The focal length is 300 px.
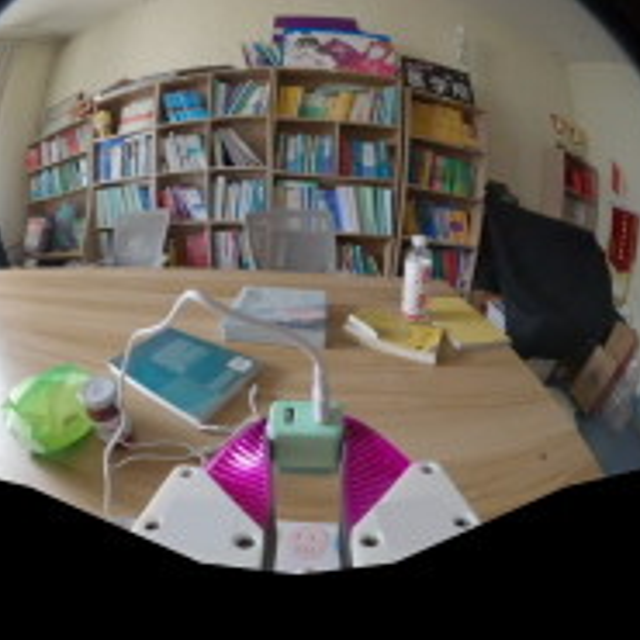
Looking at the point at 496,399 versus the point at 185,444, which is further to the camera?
the point at 496,399

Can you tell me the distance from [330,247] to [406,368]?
3.690 feet

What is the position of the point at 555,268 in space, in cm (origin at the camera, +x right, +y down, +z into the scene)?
(165.8, -32.1, 159.2)

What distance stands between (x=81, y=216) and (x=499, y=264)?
3.225 meters

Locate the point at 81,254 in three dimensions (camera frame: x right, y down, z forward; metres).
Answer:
(-1.842, -0.482, 1.757)

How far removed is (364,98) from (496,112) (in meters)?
1.180

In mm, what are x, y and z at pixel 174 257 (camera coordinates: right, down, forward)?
(-1032, -436, 1949)

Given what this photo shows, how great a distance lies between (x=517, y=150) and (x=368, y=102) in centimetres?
136.0

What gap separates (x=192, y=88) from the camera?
1522mm

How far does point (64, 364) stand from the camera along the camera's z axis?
1.090 ft

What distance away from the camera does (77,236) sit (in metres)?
1.845

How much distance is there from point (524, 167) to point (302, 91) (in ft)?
6.206

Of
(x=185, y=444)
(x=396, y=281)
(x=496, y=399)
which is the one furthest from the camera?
(x=396, y=281)

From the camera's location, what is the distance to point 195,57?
4.613ft

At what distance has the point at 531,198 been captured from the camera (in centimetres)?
196.3

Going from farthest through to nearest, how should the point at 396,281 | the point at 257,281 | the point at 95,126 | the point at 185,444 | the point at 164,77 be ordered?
the point at 95,126 → the point at 164,77 → the point at 396,281 → the point at 257,281 → the point at 185,444

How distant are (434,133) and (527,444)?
198.1 cm

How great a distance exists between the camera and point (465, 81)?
139.2 cm

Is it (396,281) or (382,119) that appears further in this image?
(382,119)

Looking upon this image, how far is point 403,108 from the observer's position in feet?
5.068

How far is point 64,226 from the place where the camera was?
1.812 metres

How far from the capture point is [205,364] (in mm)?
497

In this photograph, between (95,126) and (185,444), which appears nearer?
(185,444)
